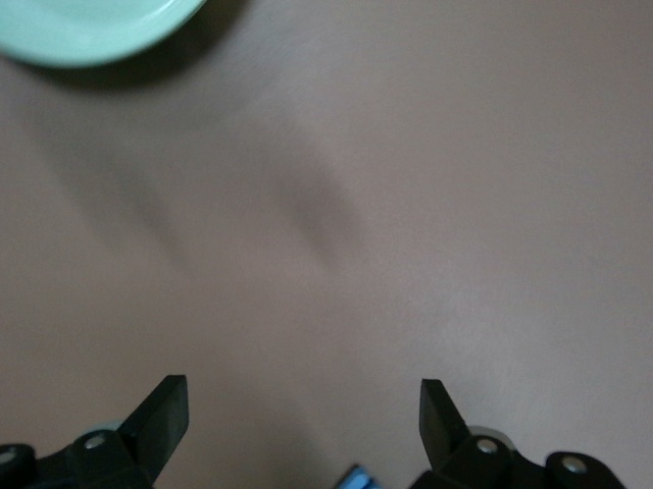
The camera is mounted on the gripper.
[request] How much left-right adjustment before the fingers are lined up with the mint green plate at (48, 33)?
Options: 0.148m to the right | 0.148m to the left
[reply] 0.148m to the left
[request] In the gripper's camera frame: up or down to point at the mint green plate?
Options: down | up
[reply] up
[request] Along the approach vector, what's the offset from the TCP to the mint green plate?
Options: 0.072m | 0.153m
[reply] 0.072m
